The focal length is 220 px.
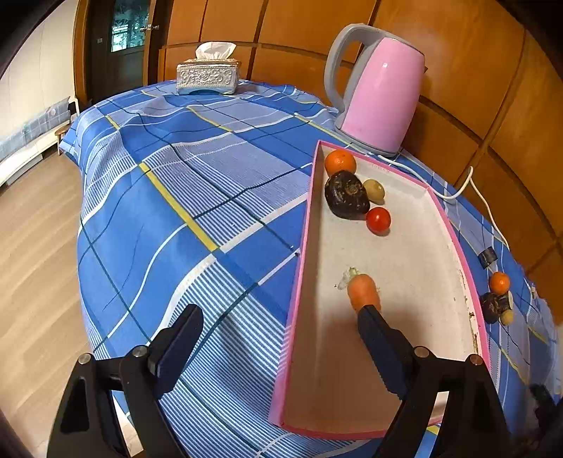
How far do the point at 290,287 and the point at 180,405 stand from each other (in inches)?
5.12

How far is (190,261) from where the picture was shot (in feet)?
0.496

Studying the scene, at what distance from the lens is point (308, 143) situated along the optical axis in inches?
12.59

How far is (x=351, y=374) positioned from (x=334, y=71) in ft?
1.369

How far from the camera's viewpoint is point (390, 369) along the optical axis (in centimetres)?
6.9

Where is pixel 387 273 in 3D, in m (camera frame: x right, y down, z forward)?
(0.097, 0.025, 0.177)

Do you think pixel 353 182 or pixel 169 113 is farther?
pixel 169 113

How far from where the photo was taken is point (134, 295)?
16.2 centimetres

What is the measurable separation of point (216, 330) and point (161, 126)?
33.5 cm

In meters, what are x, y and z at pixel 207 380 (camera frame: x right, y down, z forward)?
(-0.053, 0.099, 0.130)

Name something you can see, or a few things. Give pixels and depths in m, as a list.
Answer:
- carrot [362,292]: 0.137 m
- dark fruit [346,194]: 0.197 m
- small yellow-green fruit [374,190]: 0.230 m
- pink-rimmed white tray [303,253]: 0.133 m
- red tomato [378,220]: 0.195 m
- pink kettle [378,95]: 0.274 m

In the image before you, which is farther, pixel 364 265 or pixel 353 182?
pixel 353 182

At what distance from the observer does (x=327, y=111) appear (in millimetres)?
454

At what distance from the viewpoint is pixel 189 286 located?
14.4 cm

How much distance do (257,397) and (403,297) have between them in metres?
0.143

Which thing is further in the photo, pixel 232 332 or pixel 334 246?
pixel 334 246

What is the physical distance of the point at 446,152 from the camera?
0.382 meters

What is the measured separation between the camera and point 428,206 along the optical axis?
0.256 m
